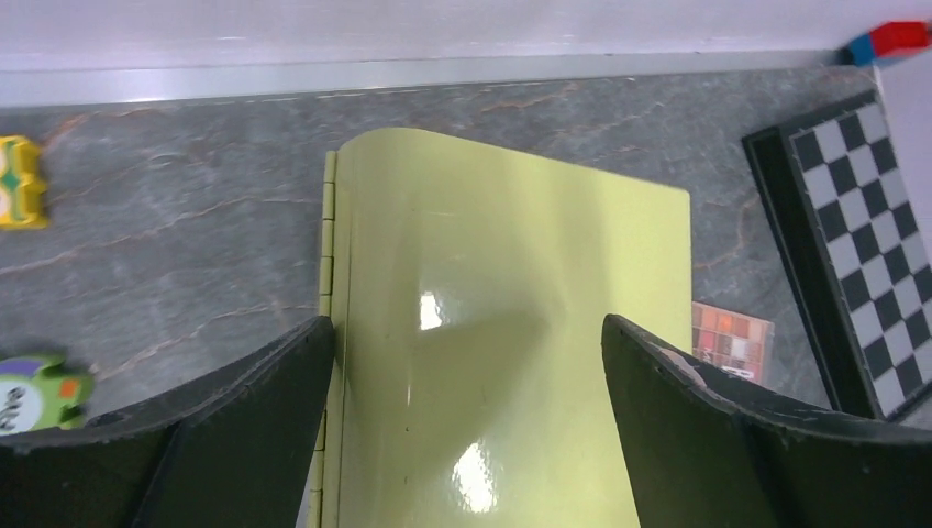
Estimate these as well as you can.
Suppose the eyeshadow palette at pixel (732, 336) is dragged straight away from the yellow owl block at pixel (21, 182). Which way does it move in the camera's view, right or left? right
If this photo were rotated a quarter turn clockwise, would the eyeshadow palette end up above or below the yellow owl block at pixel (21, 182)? below
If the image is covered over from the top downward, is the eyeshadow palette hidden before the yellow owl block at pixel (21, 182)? no
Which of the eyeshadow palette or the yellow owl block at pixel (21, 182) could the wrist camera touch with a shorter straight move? the yellow owl block
